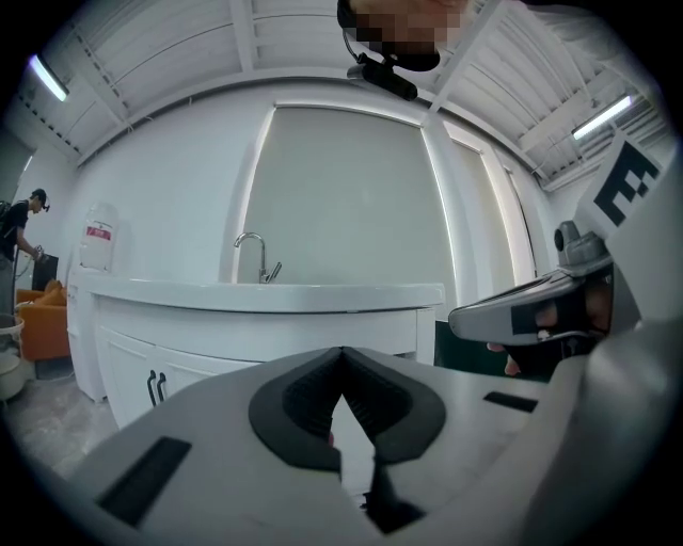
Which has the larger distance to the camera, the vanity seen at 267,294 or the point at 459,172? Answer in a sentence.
That would be the point at 459,172.
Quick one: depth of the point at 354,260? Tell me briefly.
Estimated at 984 mm.
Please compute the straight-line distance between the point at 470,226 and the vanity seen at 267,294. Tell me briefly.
Close to 1379 mm.
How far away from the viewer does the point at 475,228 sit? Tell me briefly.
1015 mm from the camera.
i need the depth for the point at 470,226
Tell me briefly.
Somewhere near 1006 mm.
